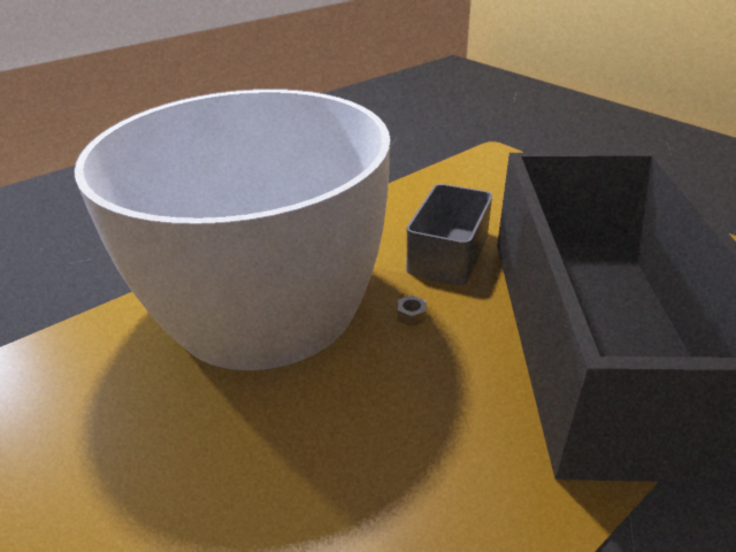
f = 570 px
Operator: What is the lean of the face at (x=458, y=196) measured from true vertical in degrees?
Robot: Roughly 0 deg.
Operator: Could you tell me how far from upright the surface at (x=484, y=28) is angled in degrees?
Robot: Roughly 0 deg.
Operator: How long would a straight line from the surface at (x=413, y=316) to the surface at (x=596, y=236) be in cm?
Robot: Roughly 17.1cm.
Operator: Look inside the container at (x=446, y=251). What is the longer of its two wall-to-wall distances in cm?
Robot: Roughly 7.5cm.
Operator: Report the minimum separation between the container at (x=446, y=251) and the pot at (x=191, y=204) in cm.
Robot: Roughly 2.9cm.
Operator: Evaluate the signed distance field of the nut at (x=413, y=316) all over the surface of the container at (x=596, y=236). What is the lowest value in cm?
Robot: Roughly 6.1cm.
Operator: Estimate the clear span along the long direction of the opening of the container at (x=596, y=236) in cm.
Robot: Roughly 19.9cm.
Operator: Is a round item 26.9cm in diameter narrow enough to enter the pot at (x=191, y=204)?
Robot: No.
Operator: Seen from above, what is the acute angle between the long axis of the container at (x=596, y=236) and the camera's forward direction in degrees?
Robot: Roughly 4 deg.
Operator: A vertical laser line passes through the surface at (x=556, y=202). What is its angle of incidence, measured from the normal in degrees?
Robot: Roughly 90 deg.
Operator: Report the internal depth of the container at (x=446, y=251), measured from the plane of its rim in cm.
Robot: Roughly 3.7cm.
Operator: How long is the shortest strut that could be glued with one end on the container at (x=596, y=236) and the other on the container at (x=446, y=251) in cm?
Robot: Roughly 1.0cm.
